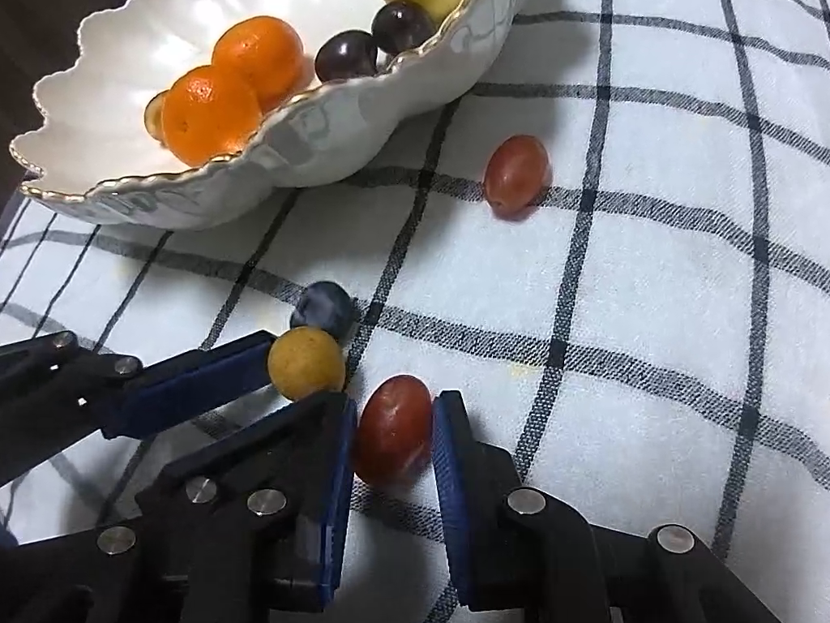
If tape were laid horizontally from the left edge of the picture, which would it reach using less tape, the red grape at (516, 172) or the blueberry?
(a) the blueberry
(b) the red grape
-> (a) the blueberry
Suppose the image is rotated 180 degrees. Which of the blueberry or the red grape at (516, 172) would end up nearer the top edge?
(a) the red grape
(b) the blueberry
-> (b) the blueberry
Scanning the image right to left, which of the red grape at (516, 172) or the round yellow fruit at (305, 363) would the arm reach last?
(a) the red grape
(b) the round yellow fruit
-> (b) the round yellow fruit
